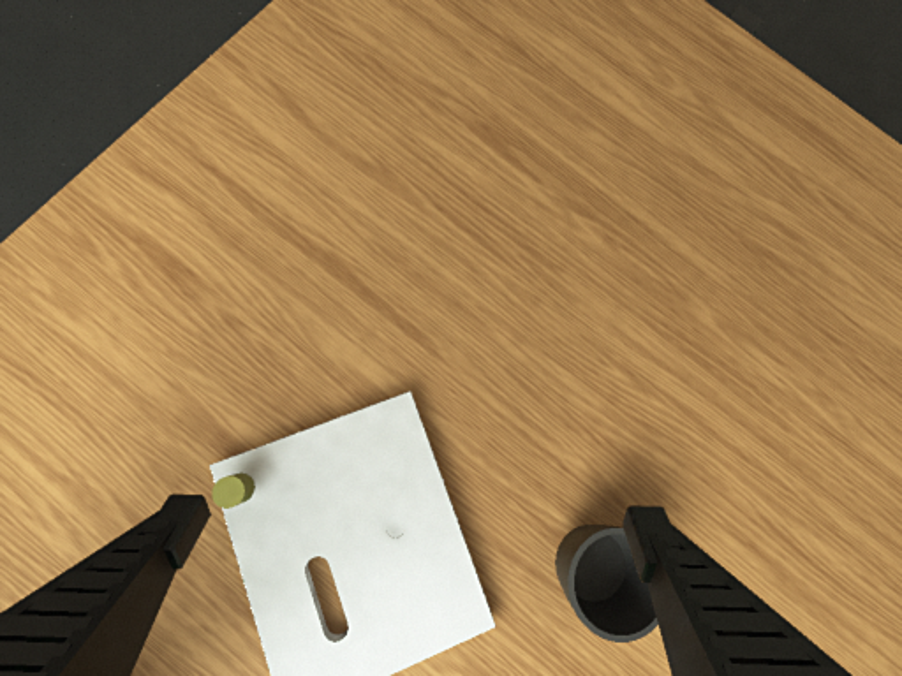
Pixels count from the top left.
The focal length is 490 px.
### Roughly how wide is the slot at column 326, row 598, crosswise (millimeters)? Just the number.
21

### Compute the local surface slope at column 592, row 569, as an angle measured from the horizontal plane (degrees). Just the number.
0

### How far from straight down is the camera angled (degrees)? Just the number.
12

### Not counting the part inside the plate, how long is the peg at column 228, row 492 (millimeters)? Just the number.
29

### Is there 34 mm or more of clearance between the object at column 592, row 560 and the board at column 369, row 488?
Yep

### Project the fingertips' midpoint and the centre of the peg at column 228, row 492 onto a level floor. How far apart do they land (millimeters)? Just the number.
149

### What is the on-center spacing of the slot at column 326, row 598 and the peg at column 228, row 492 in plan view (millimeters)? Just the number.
122

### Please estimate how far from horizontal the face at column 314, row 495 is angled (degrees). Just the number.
0

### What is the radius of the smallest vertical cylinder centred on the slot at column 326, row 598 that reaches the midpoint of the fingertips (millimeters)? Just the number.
140

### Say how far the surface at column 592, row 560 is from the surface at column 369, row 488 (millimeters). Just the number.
220

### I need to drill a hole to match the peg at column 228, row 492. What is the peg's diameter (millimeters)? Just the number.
26

